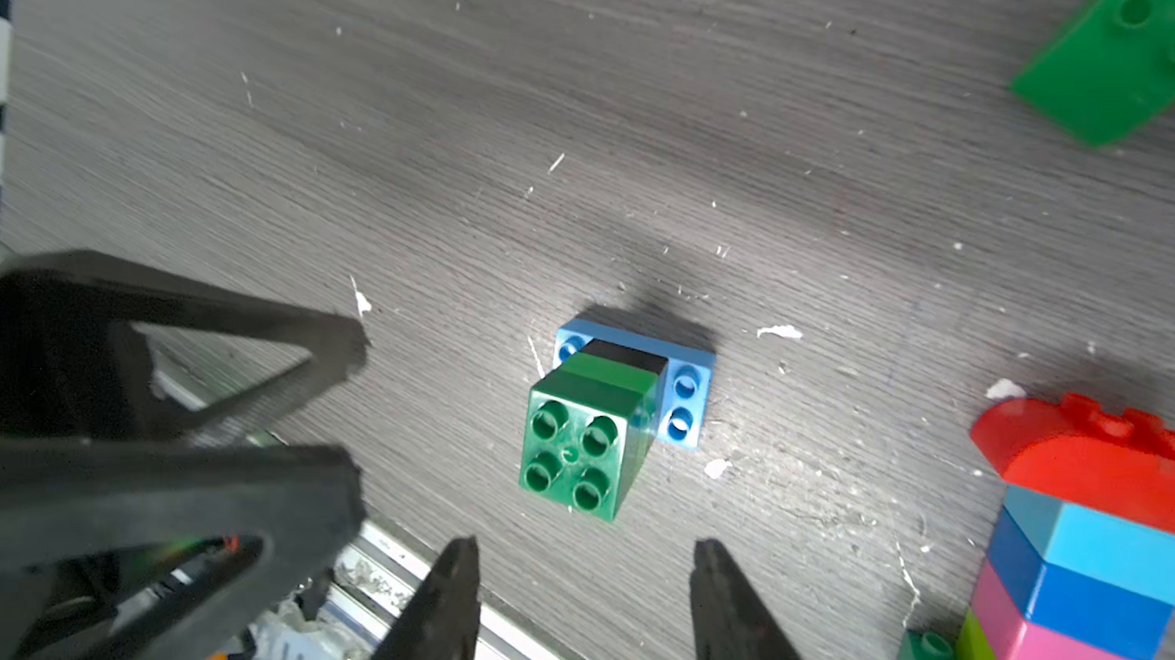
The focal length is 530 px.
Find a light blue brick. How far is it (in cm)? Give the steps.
Location: (1080, 538)
Endpoints: (1086, 575), (1105, 514)
Size in pixels = sqrt((1105 - 1086)^2 + (575 - 514)^2) = 64 px
Actual size ≈ 1.8 cm
Distance from the camera = focal length * actual size / size in pixels = 530 * 1.8 / 64 = 14.9 cm
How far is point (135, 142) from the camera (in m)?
0.32
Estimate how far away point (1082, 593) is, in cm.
15.4
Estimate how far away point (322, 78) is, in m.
0.27
